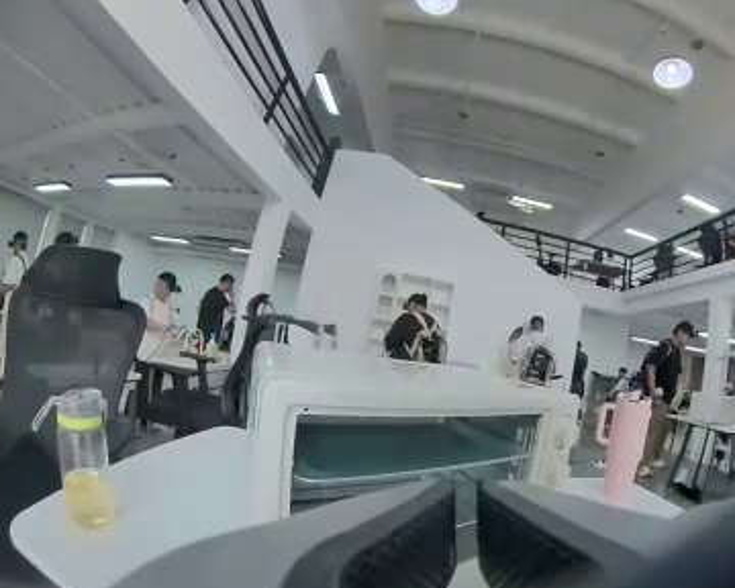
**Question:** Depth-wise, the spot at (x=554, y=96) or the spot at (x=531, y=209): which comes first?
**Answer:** The spot at (x=554, y=96).

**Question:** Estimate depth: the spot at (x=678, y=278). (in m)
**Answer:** Approx. 3.23 m.

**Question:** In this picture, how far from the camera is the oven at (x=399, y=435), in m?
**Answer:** Approx. 0.41 m.

